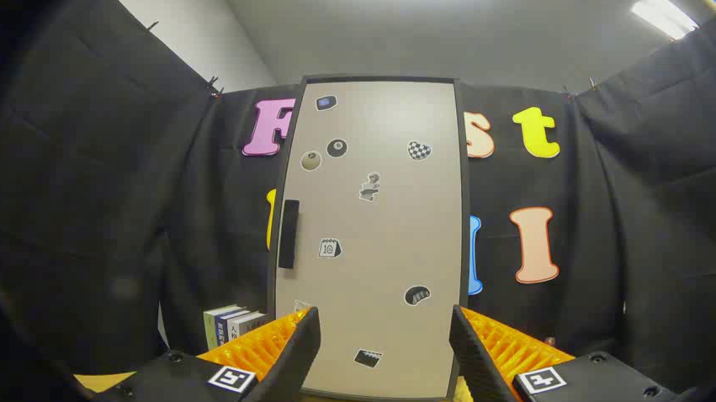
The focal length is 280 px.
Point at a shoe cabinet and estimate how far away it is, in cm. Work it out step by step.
Location: (374, 238)
Edge pixels: (275, 242), (463, 250)
Size in the image = sqrt((463 - 275)^2 + (250 - 242)^2) = 188 px
Real size ≈ 35.5 cm
Distance = focal length * real size / size in the image = 280 * 35.5 / 188 = 52.9 cm
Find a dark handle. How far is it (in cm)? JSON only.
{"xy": [288, 234], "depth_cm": 49.6}
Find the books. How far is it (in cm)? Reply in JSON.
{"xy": [233, 322], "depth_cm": 55.4}
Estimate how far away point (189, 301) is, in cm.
79.3
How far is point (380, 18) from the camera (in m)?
1.634
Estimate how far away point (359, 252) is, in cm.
49.6
